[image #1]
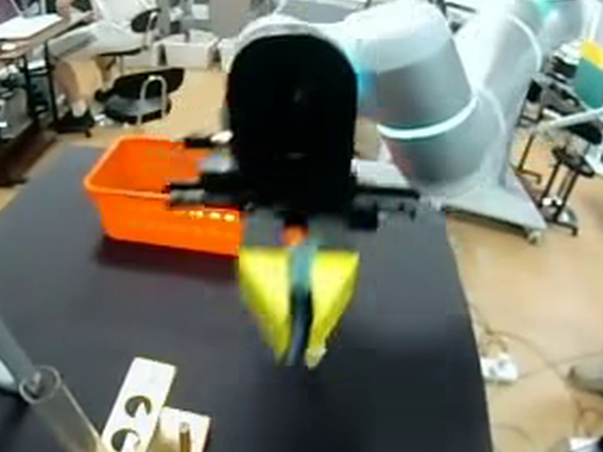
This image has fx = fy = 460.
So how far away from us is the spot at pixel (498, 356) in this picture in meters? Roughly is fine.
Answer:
I'd say 1.6 m.
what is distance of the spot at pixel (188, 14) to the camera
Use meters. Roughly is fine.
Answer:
Around 3.6 m.
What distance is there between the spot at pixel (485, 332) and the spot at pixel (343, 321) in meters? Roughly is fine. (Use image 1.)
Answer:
About 1.4 m, straight-line.
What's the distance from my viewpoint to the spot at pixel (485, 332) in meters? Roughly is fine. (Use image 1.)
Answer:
Somewhere near 1.7 m.
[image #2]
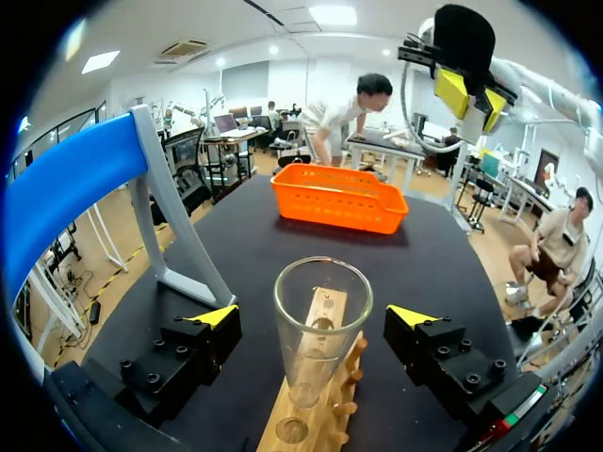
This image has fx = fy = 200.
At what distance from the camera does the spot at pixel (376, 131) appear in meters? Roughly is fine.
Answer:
It's 2.8 m away.
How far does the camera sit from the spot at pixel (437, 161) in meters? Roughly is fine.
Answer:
Looks like 3.9 m.
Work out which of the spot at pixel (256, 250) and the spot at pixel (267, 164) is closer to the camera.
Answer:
The spot at pixel (256, 250) is nearer the lens.
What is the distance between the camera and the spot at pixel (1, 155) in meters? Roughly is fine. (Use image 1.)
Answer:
The camera is 2.0 m from the spot at pixel (1, 155).
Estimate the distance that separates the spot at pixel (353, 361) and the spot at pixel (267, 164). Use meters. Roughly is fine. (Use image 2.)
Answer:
About 3.4 m apart.
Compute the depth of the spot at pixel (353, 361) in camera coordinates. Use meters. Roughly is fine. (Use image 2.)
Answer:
The depth is 0.2 m.
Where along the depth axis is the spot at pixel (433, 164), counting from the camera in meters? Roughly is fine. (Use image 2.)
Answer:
4.0 m or so.
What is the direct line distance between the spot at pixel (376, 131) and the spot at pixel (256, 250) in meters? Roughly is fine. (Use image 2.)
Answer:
Around 3.2 m.
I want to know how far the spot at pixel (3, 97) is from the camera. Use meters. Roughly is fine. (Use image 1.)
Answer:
Roughly 2.1 m.
